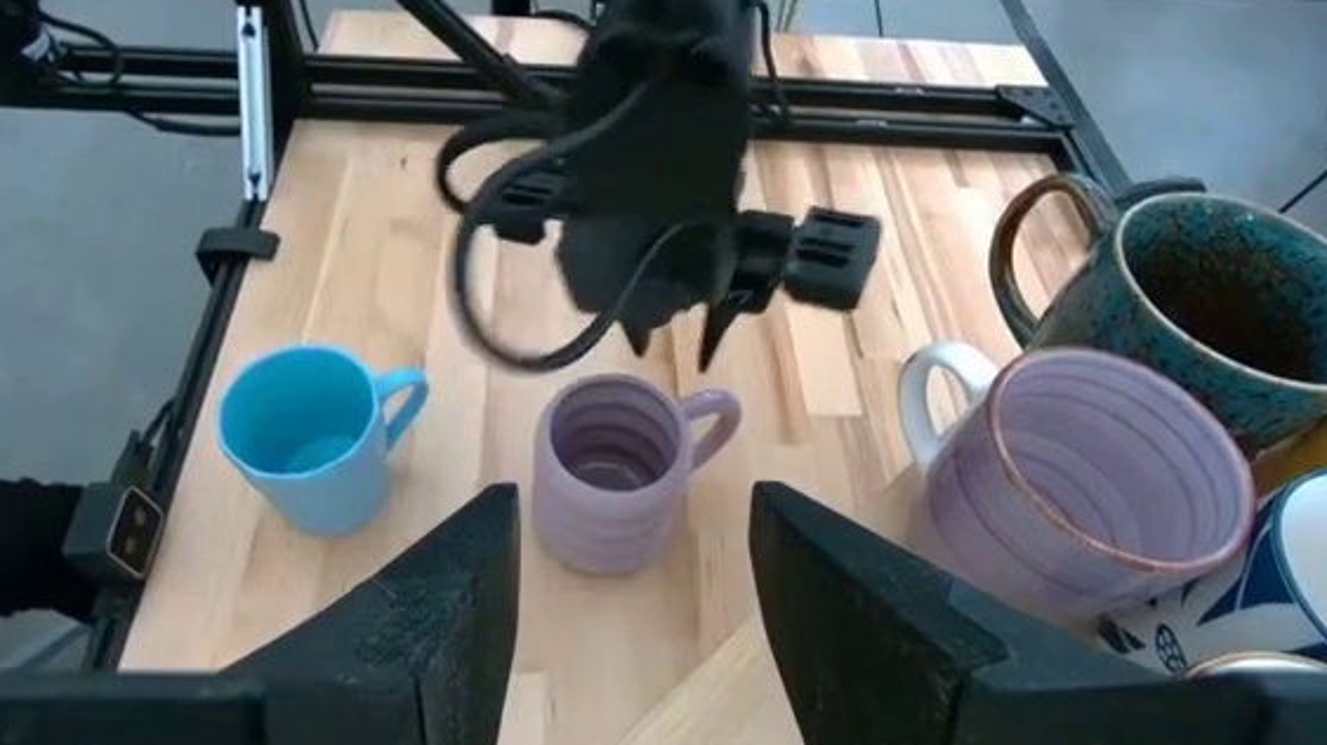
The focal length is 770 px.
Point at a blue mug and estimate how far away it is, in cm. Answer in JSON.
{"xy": [307, 430], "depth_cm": 48.8}
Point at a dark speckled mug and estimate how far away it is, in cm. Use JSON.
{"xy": [1198, 291], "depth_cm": 33.4}
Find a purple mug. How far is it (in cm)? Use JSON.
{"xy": [621, 456], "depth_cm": 45.9}
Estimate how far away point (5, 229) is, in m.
1.756
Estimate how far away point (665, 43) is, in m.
0.228
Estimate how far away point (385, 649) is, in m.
0.060
